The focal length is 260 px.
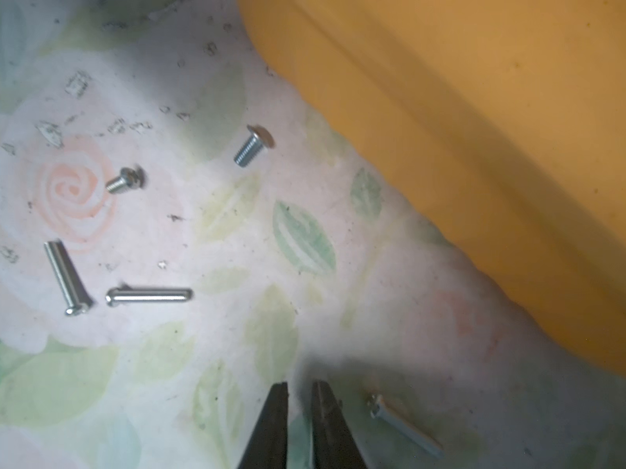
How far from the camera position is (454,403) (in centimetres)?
11.0

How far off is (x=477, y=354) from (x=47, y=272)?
0.188 metres

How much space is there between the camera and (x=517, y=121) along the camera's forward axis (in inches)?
4.78

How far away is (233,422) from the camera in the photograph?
105mm

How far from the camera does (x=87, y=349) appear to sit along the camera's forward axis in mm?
105

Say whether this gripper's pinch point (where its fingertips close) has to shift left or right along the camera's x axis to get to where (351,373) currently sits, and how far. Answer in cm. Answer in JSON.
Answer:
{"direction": "right", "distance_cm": 2.2}

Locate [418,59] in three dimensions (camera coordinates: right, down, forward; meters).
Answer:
(0.046, -0.071, 0.122)

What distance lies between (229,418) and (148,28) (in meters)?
0.168

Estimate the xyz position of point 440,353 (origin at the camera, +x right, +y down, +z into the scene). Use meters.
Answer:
(0.052, 0.046, 0.112)

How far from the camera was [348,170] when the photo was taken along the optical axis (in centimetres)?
11.8

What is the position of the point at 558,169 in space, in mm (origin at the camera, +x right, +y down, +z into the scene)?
(102, -25, 120)

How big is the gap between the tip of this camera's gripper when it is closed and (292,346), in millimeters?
19

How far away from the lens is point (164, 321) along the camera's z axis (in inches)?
4.25

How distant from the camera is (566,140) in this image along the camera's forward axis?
121 mm

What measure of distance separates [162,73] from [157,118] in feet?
0.066

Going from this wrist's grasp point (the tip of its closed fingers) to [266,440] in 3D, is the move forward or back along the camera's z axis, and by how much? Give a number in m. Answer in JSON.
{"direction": "back", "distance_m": 0.028}

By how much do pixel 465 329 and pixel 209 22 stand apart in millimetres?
171

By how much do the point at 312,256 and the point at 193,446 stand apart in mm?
89

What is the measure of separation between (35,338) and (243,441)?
100 mm

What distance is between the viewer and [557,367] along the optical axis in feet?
0.373

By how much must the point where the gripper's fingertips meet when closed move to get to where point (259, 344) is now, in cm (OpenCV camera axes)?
(-1.6, -1.0, 1.6)

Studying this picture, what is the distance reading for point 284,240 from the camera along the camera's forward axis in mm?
114
